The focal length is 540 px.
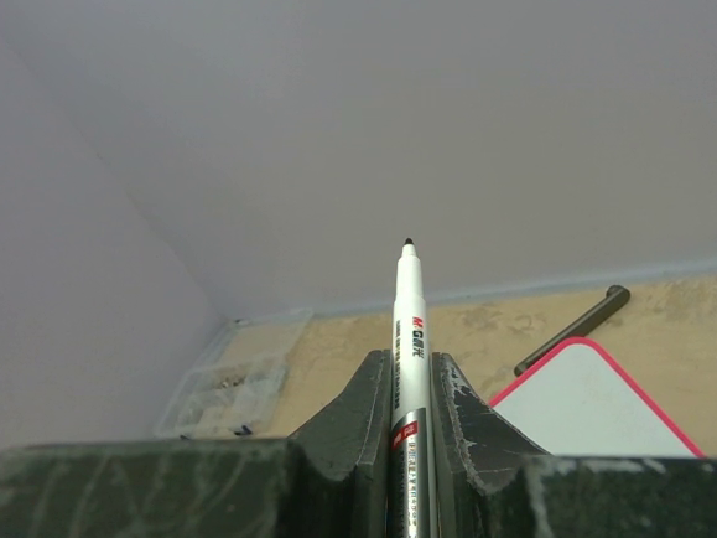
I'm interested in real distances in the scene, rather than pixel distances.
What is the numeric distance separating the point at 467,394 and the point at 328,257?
0.82m

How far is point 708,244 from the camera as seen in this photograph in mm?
668

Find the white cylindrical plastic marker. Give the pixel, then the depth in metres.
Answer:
[406,342], 0.140 metres

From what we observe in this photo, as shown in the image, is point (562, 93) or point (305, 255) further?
point (305, 255)

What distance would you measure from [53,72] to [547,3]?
726 mm

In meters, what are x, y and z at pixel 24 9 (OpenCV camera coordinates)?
(-0.463, -0.363, 0.807)

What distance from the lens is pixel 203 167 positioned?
0.89m

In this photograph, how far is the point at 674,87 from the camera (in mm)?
564

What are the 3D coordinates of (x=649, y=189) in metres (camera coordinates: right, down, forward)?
(0.372, -0.103, 0.649)

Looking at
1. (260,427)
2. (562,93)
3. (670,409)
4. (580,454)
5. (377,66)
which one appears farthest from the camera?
(260,427)

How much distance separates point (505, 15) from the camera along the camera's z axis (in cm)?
58.2

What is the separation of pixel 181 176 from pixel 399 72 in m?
0.43

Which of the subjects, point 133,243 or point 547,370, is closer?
point 547,370

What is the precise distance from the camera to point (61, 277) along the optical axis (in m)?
0.88

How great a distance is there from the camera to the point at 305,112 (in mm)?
756

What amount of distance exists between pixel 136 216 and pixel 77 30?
314 millimetres

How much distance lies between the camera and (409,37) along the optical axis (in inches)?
25.13

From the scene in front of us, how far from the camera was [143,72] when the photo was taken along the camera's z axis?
807mm
